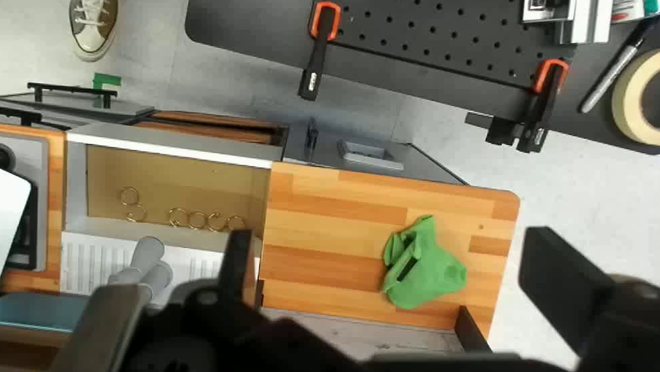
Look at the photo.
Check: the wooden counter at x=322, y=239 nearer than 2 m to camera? Yes
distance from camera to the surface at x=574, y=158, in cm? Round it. Around 145 cm
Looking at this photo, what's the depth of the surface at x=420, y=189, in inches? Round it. Around 31 in
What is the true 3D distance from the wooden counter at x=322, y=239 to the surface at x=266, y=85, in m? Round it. Around 0.69 m
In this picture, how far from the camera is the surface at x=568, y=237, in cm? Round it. Around 151 cm
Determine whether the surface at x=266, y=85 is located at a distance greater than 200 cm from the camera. No
